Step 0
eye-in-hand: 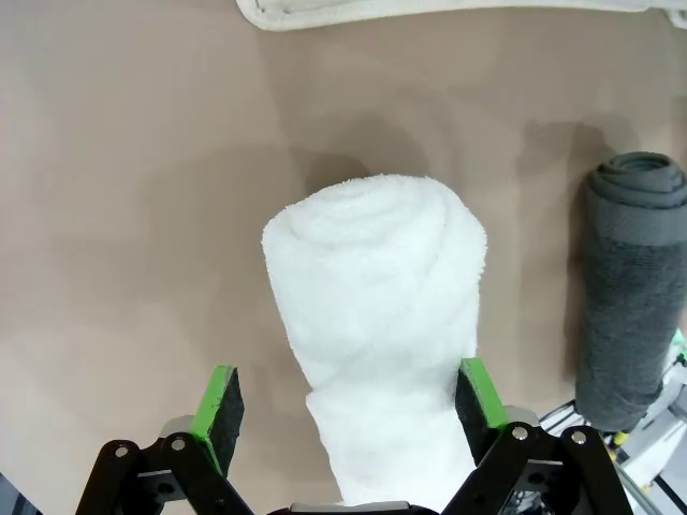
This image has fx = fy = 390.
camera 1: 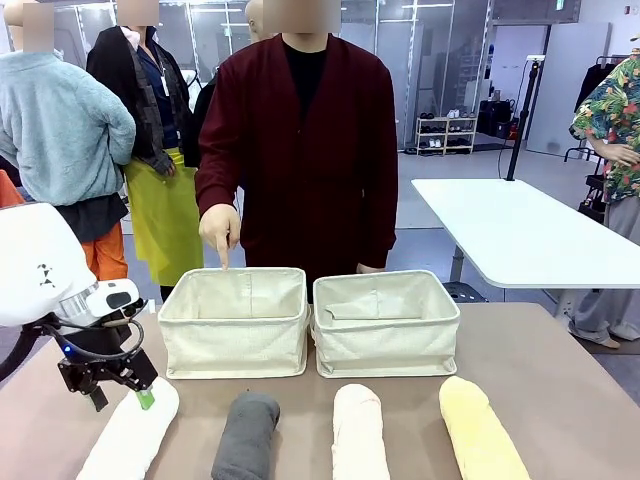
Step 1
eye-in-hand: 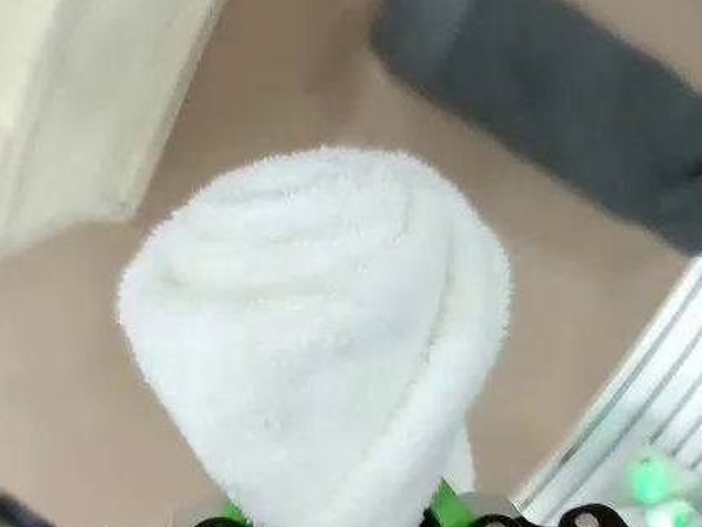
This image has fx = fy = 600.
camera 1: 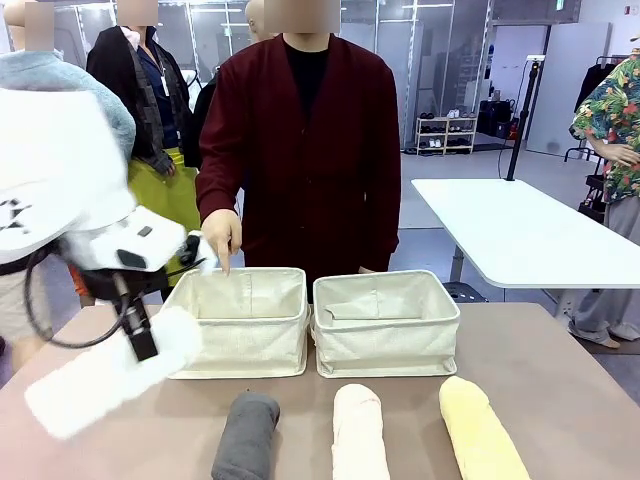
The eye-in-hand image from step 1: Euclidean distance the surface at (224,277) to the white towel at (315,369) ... 0.023 m
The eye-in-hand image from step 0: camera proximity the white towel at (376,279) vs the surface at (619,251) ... The white towel at (376,279)
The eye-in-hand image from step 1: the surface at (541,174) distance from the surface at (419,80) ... 0.099 m
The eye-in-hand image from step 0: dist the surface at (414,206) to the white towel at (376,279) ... 0.028 m
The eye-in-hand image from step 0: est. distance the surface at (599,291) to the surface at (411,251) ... 0.161 m
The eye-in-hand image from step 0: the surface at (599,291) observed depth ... 0.204 m
